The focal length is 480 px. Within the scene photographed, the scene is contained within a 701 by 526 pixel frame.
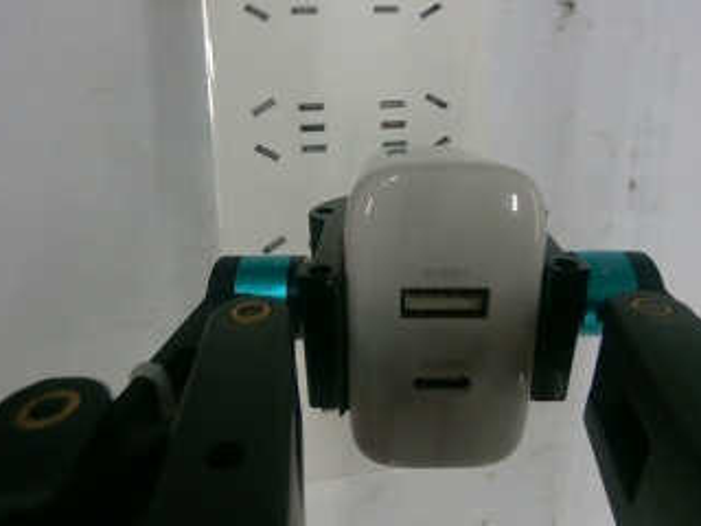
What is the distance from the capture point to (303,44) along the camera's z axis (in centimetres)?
14.7

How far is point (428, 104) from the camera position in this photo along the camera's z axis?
0.149 meters

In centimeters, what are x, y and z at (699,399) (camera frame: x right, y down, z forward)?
(4.0, 1.6, 5.2)

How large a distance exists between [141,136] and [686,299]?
0.223 m

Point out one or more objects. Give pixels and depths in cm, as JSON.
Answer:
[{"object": "power strip", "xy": [349, 66], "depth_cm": 14.7}, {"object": "charger", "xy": [445, 318], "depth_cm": 7.6}]

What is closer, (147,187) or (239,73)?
(239,73)

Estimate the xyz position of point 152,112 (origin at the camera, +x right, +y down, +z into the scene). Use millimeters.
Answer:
(-70, -53, 173)

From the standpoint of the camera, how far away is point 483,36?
0.179 metres

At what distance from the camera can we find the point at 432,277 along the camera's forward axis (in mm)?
75

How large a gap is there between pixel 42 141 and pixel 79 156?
1.3 centimetres

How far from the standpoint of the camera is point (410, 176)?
0.071 meters

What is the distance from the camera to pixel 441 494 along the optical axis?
0.186 metres

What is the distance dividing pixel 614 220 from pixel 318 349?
0.510 ft

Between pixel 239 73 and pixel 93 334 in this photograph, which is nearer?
pixel 239 73

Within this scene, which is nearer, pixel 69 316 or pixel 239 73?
pixel 239 73

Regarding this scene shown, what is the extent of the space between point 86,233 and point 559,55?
189mm

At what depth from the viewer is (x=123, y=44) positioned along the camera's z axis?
172 millimetres

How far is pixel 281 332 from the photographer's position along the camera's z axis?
0.069 meters
